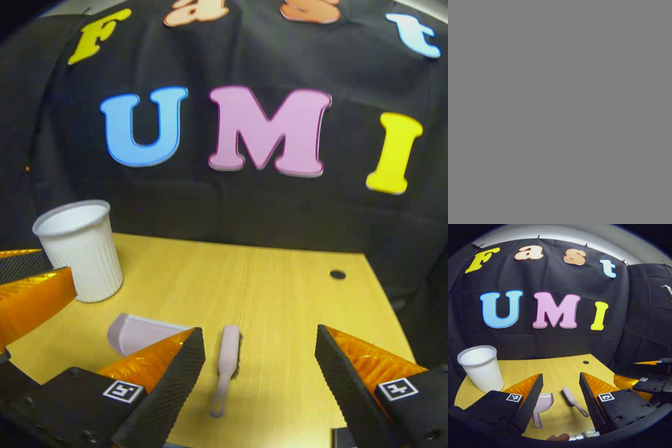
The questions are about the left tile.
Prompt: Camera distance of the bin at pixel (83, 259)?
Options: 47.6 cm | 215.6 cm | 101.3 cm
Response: 47.6 cm

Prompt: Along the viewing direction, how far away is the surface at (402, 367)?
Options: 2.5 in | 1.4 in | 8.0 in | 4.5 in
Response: 2.5 in

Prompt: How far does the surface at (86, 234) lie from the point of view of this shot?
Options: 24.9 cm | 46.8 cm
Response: 46.8 cm

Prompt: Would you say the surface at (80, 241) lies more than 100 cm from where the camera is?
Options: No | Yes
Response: No

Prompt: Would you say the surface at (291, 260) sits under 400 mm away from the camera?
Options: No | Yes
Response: No

